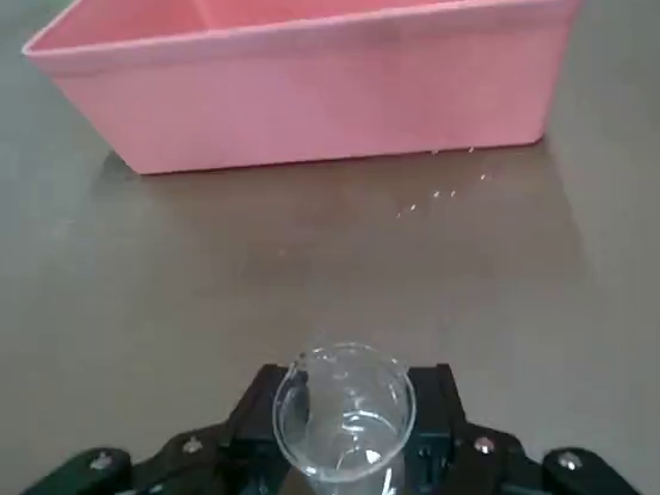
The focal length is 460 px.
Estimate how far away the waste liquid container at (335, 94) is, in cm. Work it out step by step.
Physical size ≈ 30.3 cm
Edges: (34, 62), (560, 62)
Apparent size = 560 − 34 = 526 px
Distance from the camera = focal length × physical size ÷ apparent size = 460 × 30.3 ÷ 526 = 26.5 cm
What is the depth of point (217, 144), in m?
0.315
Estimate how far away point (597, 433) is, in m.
0.191
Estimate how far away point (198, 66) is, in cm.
26.5
